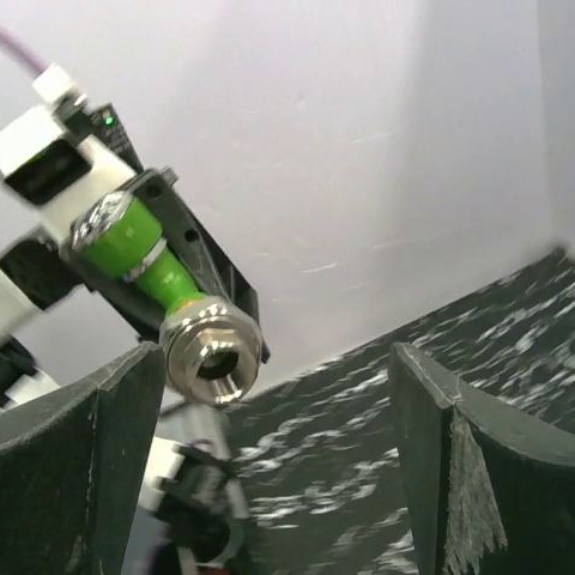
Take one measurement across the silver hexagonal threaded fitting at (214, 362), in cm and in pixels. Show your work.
Physical size: about 4.2 cm
Opposite edges: (203, 298), (222, 404)
Apparent size = sqrt((222 - 203)^2 + (404 - 298)^2) = 108 px
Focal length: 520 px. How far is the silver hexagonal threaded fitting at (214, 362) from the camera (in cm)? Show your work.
Distance from the camera = focal length * physical size / apparent size = 520 * 4.2 / 108 = 20.2 cm
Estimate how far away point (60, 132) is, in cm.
26.3
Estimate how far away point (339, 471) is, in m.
0.69
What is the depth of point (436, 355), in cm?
83.0
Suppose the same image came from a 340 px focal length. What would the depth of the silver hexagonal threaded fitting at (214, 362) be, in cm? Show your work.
Distance from the camera = focal length * physical size / apparent size = 340 * 4.2 / 108 = 13.2 cm
